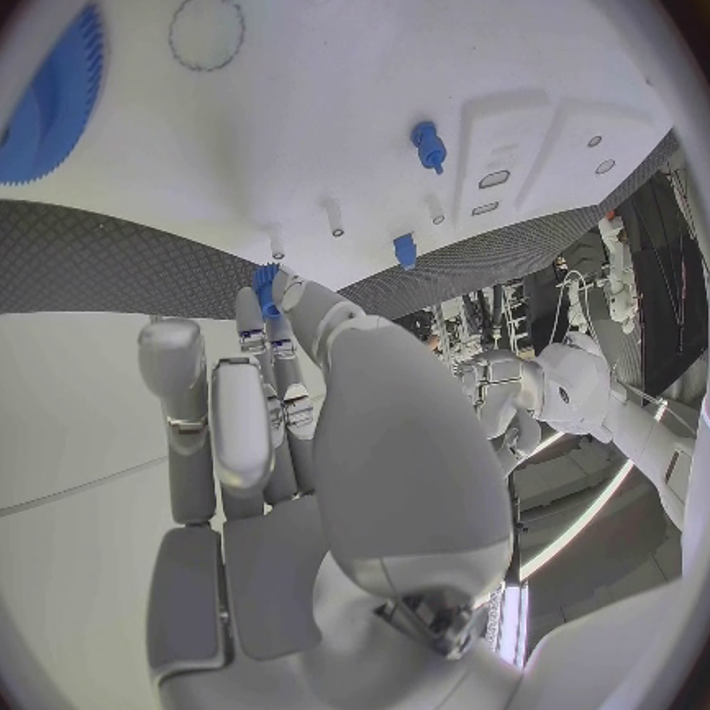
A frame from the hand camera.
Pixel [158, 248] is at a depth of 102 mm.
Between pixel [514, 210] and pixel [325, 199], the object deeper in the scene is pixel [514, 210].
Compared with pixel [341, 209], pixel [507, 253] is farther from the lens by 171 mm.
